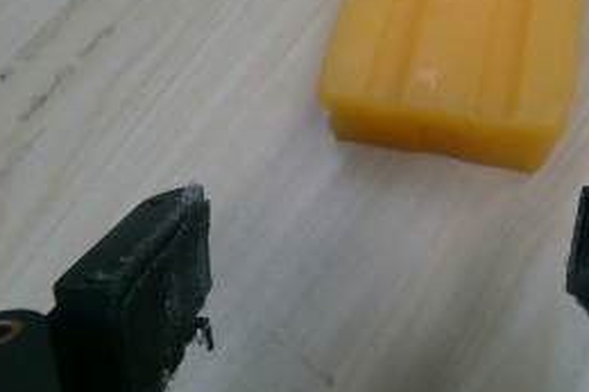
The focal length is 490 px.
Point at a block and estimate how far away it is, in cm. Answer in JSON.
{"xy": [461, 23], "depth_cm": 14.1}
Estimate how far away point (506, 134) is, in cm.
13.3
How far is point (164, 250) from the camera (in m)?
0.07
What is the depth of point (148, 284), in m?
0.07
